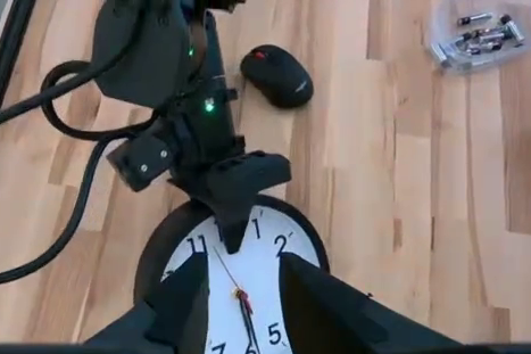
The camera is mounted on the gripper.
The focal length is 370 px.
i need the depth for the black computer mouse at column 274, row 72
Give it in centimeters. 47.6 cm
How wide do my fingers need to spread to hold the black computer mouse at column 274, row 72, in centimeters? 6.2 cm
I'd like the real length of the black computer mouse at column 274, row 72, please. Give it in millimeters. 101 mm
